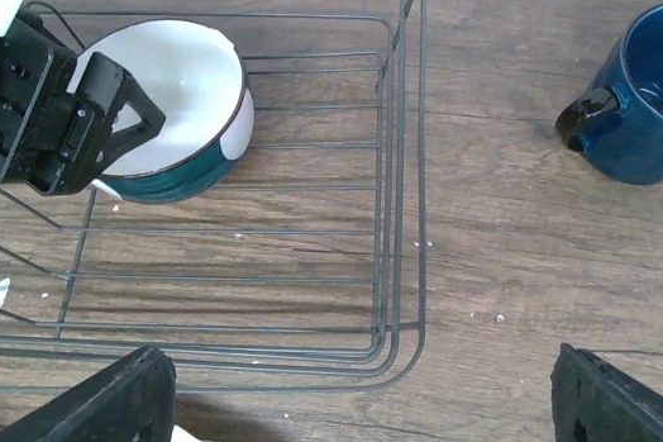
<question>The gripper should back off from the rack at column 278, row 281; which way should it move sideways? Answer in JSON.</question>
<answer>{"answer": "right"}</answer>
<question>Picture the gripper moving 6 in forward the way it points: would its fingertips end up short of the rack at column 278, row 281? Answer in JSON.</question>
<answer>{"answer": true}</answer>
